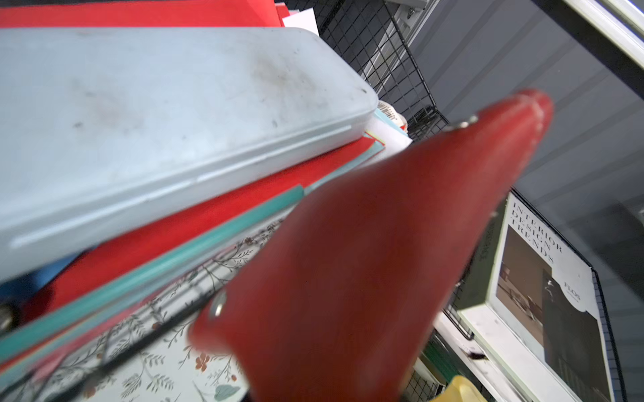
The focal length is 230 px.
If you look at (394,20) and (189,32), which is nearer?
(189,32)

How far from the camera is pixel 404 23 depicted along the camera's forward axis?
0.397 meters

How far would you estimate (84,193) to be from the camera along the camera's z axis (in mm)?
61

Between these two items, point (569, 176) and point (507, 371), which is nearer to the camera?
point (507, 371)

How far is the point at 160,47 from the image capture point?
0.091 m

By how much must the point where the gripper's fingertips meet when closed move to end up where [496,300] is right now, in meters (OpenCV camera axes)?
(0.194, 0.053, 0.155)

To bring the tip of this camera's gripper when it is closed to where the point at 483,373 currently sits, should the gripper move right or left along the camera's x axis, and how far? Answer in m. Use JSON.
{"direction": "right", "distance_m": 0.221}

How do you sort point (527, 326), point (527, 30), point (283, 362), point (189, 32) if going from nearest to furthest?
point (283, 362), point (189, 32), point (527, 326), point (527, 30)

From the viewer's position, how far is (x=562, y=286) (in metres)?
0.322

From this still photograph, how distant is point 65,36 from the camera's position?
0.257 ft

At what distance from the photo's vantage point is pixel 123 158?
0.067 metres

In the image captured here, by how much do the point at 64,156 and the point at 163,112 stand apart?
29 mm

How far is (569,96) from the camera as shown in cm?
33.3

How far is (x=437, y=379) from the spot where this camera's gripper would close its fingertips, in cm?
39.7

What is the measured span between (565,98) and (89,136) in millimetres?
525

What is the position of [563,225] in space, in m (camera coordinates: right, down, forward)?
(0.431, 0.041, 0.401)

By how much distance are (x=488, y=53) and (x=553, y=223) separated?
1.007 ft

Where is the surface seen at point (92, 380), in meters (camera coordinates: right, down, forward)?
(-0.278, 0.203, 0.271)

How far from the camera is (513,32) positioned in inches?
13.47

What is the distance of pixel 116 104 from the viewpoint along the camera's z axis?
0.073m

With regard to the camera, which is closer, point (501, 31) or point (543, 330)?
point (543, 330)

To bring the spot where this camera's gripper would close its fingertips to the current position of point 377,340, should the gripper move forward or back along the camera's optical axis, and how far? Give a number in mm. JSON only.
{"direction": "back", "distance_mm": 32}

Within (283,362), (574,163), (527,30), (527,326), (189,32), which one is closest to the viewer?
(283,362)

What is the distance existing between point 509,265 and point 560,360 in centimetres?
9.9

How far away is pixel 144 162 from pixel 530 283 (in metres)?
0.415

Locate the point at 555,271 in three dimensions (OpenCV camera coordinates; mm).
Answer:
(349, 99, 335)
